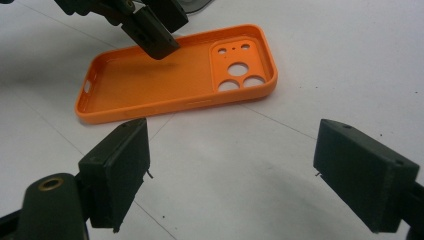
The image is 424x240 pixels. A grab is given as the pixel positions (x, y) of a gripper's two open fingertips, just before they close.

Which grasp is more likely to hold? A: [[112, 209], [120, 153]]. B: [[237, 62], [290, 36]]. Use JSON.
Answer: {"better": "B", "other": "misses"}

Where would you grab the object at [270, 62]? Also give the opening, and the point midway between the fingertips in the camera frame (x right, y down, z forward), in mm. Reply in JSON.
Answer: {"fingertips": [[146, 121], [152, 43]], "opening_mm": 90, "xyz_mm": [-52, -35, 181]}

